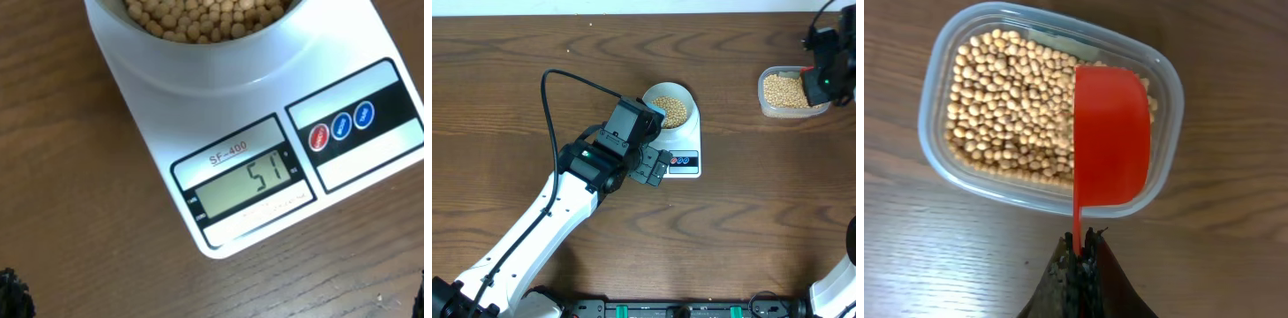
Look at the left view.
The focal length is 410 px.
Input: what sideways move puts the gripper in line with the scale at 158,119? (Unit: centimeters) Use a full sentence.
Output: The side offset from the fingertips to the scale at 158,119 works out to 3.7 cm left.
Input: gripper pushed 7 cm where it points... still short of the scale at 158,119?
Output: Yes.
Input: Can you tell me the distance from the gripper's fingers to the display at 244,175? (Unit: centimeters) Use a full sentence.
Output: Distance from the claw tips to the display at 244,175 is estimated at 14.0 cm.
